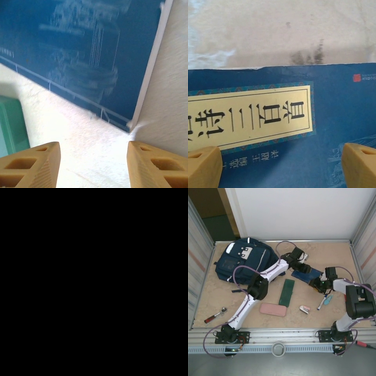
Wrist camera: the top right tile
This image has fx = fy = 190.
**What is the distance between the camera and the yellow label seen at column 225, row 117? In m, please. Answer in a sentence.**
Looking through the camera, the yellow label seen at column 225, row 117 is about 0.099m away.

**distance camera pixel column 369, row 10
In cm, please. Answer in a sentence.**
Seen from the camera, pixel column 369, row 10 lies at a depth of 17.0cm.

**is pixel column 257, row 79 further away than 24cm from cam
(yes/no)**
No.

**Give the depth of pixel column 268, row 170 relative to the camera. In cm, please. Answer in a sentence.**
Pixel column 268, row 170 is at a depth of 10.9cm.

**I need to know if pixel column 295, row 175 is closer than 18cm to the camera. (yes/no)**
Yes.

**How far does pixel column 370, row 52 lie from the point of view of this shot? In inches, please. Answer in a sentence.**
The camera is separated from pixel column 370, row 52 by 6.5in.

